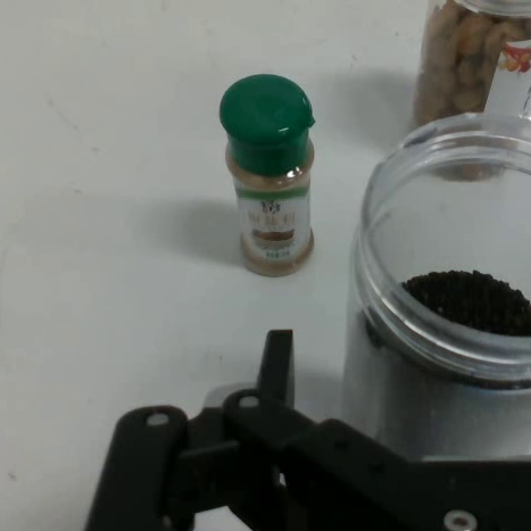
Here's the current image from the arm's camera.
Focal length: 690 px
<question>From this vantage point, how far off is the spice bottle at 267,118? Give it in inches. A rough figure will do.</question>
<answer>10 in</answer>
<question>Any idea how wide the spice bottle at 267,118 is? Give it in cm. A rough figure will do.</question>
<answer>3 cm</answer>
